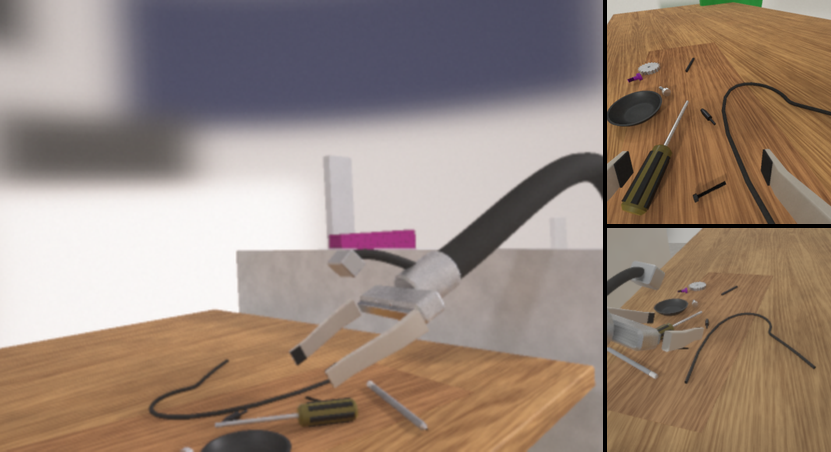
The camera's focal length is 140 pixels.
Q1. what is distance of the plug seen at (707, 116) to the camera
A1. The distance from the camera to the plug seen at (707, 116) is 196 mm.

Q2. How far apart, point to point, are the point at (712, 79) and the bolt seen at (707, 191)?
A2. Measured point to point, the point at (712, 79) and the bolt seen at (707, 191) are 207 mm apart.

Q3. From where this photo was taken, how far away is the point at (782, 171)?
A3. The point at (782, 171) appears at a camera distance of 86 mm.

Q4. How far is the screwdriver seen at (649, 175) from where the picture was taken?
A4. The screwdriver seen at (649, 175) is at a depth of 123 mm.

